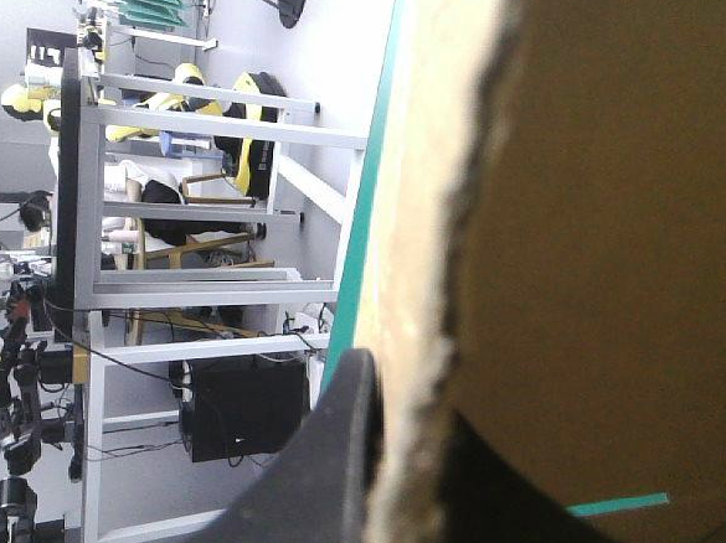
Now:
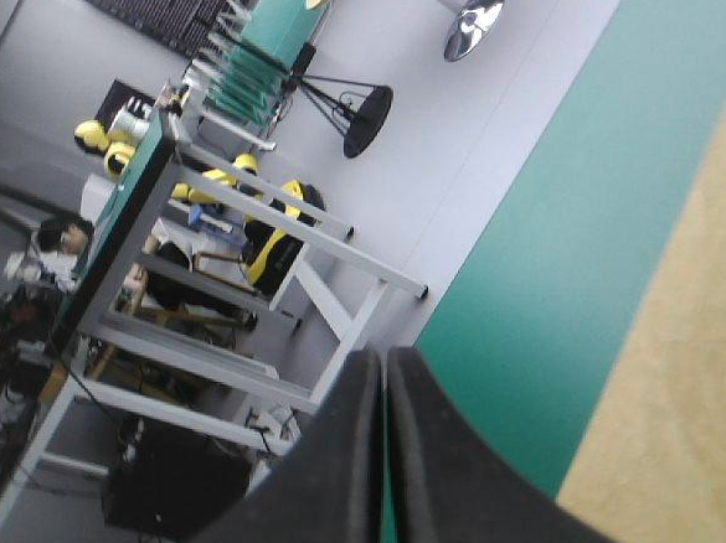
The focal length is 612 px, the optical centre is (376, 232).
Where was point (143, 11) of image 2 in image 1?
out of view
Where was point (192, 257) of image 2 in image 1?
[179, 187]
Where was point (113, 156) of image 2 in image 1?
[50, 114]
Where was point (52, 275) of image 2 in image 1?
[24, 264]
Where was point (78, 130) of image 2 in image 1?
[4, 99]
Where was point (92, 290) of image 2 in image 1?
[71, 265]
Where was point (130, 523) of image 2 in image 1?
[214, 451]
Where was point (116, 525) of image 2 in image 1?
[201, 459]
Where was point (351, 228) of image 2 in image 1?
[317, 104]
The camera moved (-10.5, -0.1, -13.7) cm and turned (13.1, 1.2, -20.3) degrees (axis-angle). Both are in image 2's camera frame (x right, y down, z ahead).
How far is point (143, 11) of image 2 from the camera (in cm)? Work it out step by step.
Same point in image 1: out of view, so can't triangulate
Estimated depth: about 528.9 cm
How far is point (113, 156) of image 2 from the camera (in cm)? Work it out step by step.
Same point in image 1: (50, 114)
Lens distortion: small
Without the rotation = (50, 114) rotated by (-13.1, -1.2, 20.3) degrees = (82, 147)
Shift in x = 82 - 113 = -31 px
Pixels from centre = 82 - 376 = -294 px
Depth = (focal length * move right - pixels from centre * move ahead) / shift = (612 * (-10.5) - (-294) * (-13.7)) / (-31) = (-6426 - 4027.8) / (-31) = -10453.8 / (-31) = 337.2 cm
